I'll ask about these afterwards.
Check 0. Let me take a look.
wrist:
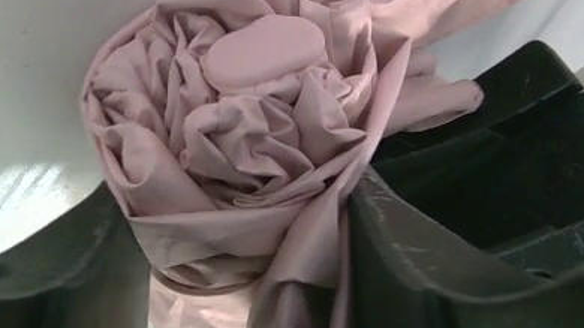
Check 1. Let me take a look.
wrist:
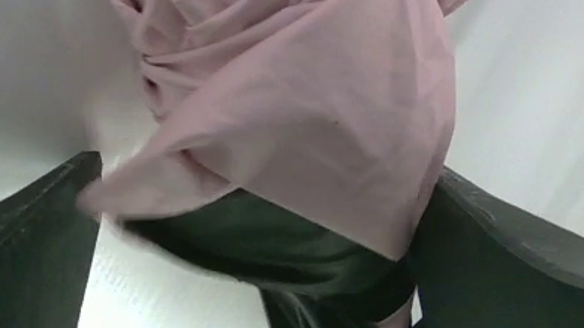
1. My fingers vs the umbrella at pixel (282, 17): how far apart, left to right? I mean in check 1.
6 mm right
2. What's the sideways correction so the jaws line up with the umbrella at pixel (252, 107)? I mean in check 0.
1 mm right
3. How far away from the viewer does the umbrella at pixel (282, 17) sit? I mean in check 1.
106 mm
